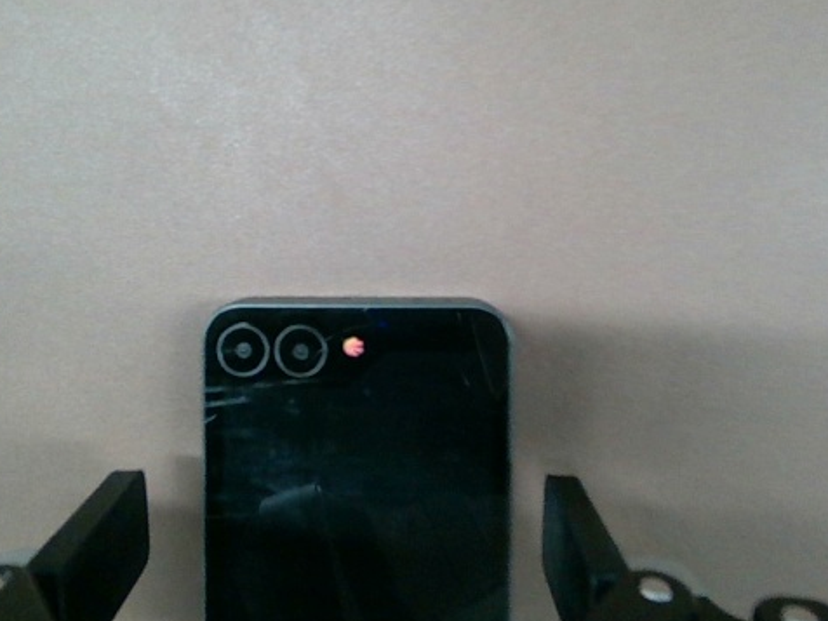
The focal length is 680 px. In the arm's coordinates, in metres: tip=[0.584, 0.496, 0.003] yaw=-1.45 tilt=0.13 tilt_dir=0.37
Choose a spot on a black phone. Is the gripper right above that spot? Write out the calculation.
Black phone: at (357, 472)
Where the gripper would land: (351, 491)
Offset right in the image ≈ 0.003 m
Offset up in the image ≈ 0.009 m
Image right, in the arm's axes = (cos(yaw), sin(yaw)) = (cos(-1.45), sin(-1.45)) = (0.121, -0.993)
Image up, in the arm's axes = (-sin(yaw), cos(yaw)) = (0.993, 0.121)
Move = offset right × image right + offset up × image up = 0.003 × (0.121, -0.993) + 0.009 × (0.993, 0.121) = (0.009, -0.002) m
New position = tip + move = (0.584, 0.496) + (0.009, -0.002) = (0.593, 0.494) m
Distance to move = √(0.009² + (-0.002)²) = 0.009 m
Lined up (within 0.02 m)? 0.009 < 0.02, so yes
